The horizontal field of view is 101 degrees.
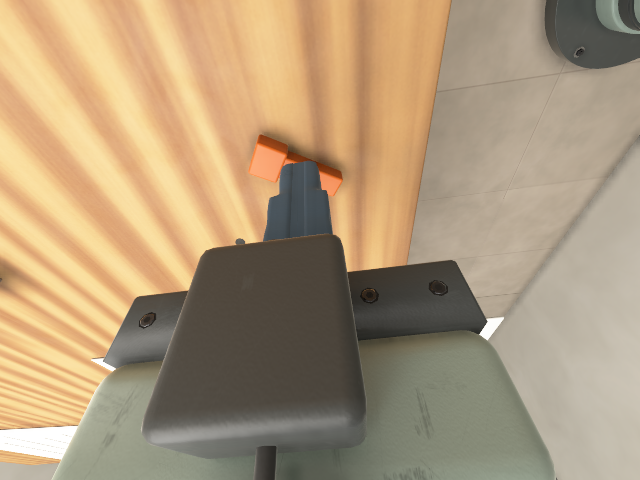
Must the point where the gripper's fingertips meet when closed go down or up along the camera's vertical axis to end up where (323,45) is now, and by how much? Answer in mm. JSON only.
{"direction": "up", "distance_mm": 80}

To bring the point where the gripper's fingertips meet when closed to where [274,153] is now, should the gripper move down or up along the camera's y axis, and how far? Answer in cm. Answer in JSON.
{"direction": "up", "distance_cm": 2.6}

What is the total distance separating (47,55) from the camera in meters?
0.15

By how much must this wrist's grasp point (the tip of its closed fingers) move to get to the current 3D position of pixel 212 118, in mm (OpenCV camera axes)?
(-63, -49, 25)

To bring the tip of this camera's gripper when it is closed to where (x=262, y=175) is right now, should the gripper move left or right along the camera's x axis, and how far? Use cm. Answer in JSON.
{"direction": "left", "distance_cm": 3.2}

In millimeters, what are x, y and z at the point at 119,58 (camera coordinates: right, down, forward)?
(-116, -105, 153)

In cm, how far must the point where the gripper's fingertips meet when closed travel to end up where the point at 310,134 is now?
5.6

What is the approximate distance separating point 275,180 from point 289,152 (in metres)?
0.02

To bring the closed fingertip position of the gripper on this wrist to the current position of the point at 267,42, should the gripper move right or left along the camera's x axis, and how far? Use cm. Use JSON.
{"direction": "left", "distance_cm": 2.0}

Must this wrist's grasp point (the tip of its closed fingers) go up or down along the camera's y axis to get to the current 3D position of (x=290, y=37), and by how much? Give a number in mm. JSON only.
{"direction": "up", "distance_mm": 82}

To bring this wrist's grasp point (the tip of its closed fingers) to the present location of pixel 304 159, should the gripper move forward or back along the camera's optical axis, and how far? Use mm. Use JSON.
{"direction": "forward", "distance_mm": 43}

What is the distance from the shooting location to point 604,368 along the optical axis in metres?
1.26

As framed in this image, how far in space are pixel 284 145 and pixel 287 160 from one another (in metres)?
0.01

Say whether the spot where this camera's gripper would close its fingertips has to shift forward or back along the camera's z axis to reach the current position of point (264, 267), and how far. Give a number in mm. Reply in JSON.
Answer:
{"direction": "back", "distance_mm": 102}

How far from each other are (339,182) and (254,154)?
65 mm

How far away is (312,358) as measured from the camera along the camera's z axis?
0.127 ft

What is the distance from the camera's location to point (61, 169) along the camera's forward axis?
200 mm

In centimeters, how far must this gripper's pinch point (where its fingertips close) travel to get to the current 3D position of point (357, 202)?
9.2

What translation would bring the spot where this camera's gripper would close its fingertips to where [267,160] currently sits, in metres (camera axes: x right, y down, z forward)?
(-0.027, -0.023, 0.031)

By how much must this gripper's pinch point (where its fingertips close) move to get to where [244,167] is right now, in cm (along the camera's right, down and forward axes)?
(-4.9, -2.3, 5.2)
